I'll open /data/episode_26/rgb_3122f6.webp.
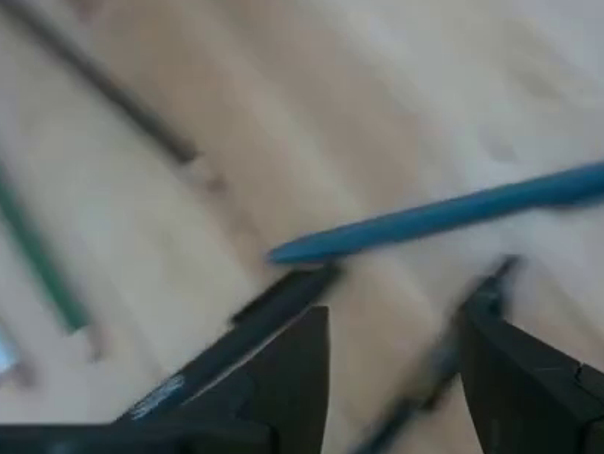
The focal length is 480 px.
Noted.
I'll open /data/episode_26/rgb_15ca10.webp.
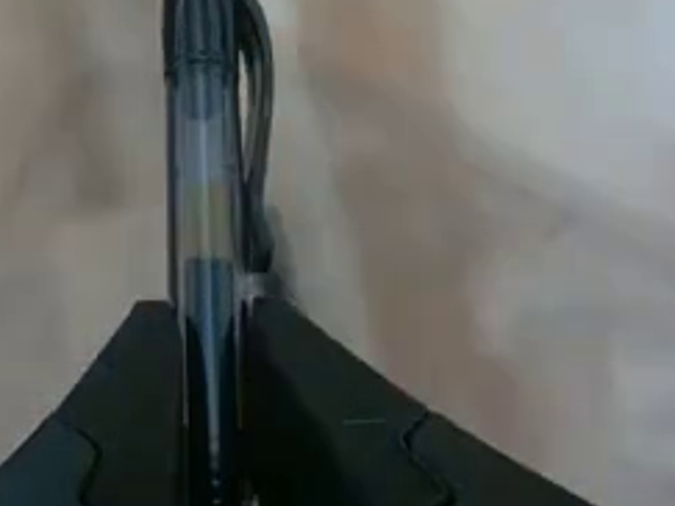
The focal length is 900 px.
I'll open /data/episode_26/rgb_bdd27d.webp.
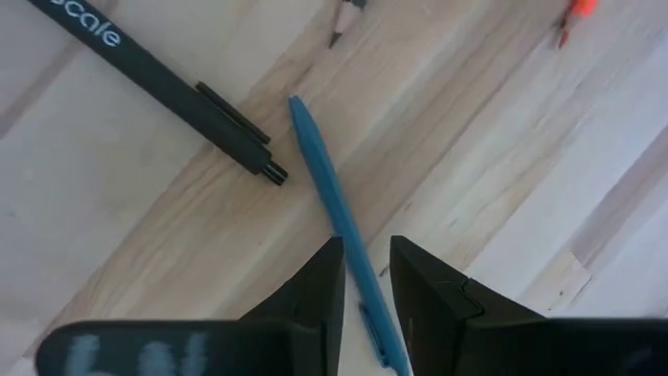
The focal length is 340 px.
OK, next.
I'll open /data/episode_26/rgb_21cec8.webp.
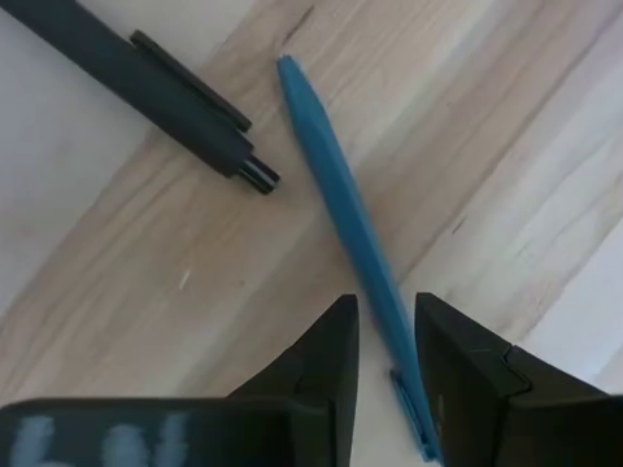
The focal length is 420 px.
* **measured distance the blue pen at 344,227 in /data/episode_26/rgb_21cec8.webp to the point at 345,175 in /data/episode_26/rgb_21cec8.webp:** 1.4 cm
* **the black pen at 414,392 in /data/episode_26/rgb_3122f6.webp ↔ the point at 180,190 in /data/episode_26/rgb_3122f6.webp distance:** 10.9 cm
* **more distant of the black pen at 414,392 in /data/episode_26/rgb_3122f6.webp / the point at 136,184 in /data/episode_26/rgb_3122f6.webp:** the point at 136,184 in /data/episode_26/rgb_3122f6.webp
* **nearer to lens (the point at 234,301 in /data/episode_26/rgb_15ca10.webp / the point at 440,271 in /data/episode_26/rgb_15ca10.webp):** the point at 234,301 in /data/episode_26/rgb_15ca10.webp
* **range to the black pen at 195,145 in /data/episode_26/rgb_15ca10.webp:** 11.5 cm
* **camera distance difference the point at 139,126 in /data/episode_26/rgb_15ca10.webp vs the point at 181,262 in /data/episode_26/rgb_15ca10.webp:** 15.3 cm
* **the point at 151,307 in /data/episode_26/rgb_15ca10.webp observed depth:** 10.1 cm
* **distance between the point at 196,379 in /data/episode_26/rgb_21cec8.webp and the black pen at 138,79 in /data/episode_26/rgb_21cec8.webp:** 7.6 cm
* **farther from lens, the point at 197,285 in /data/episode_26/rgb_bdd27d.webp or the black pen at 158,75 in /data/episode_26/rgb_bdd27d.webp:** the point at 197,285 in /data/episode_26/rgb_bdd27d.webp
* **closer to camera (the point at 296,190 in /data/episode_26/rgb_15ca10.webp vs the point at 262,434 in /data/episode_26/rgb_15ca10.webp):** the point at 262,434 in /data/episode_26/rgb_15ca10.webp
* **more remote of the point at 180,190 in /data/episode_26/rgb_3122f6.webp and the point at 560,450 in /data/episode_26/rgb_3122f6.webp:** the point at 180,190 in /data/episode_26/rgb_3122f6.webp
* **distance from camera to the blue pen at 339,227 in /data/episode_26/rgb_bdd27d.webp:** 13.6 cm
